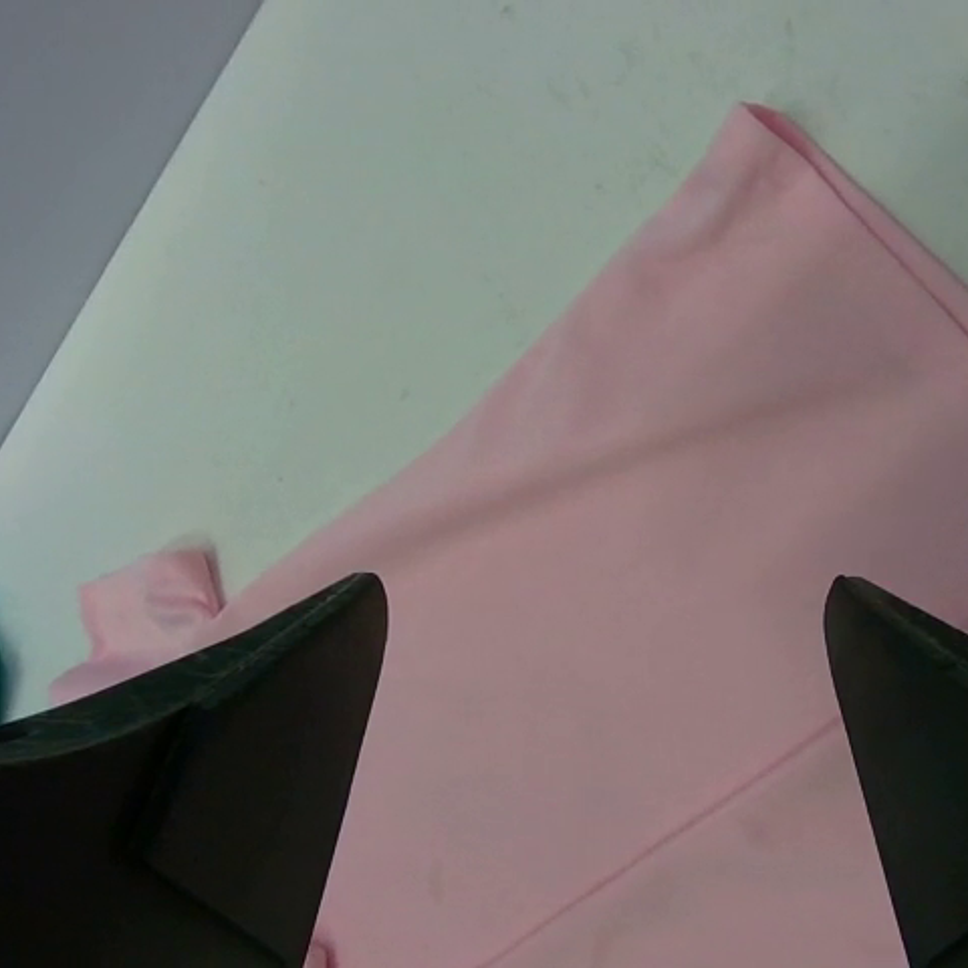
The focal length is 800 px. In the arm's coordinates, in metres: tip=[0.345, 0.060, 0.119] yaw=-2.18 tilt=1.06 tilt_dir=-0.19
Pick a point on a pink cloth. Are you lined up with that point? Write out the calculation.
Pink cloth: pixel (606, 777)
Where the gripper would land if lowered vertically: (817, 560)
Offset right in the image ≈ -0.077 m
Offset up in the image ≈ -0.080 m
Image right, in the arm's axes = (cos(yaw), sin(yaw)) = (cos(-2.18), sin(-2.18)) = (-0.572, -0.820)
Image up, in the arm's axes = (-sin(yaw), cos(yaw)) = (0.820, -0.572)
Move = offset right × image right + offset up × image up = -0.077 × (-0.572, -0.820) + (-0.080) × (0.820, -0.572) = (-0.022, 0.109) m
Goal = tip + move = (0.345, 0.060) + (-0.022, 0.109) = (0.323, 0.169) m
Length of the move = √((-0.022)² + 0.109²) = 0.111 m
Lined up (within 0.02 m)? 0.111 ≥ 0.02, so no
